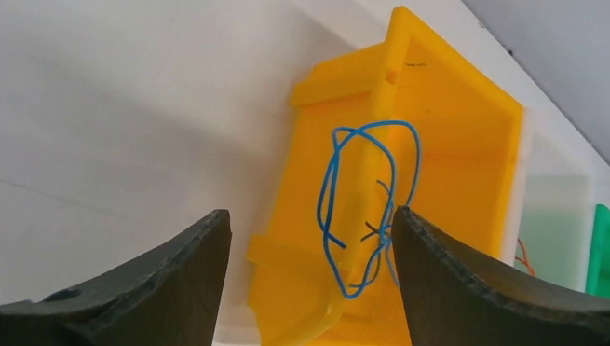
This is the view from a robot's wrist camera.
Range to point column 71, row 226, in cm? Its depth is about 17.5 centimeters.
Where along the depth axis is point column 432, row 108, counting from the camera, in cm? I'd estimate 24.8 centimeters.
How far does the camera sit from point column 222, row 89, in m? 0.215 meters from the camera.
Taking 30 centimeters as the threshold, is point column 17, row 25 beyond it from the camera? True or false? false
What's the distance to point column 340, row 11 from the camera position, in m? I'd say 0.262 meters.
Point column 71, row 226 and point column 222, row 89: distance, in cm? Looks like 9.7 centimeters.
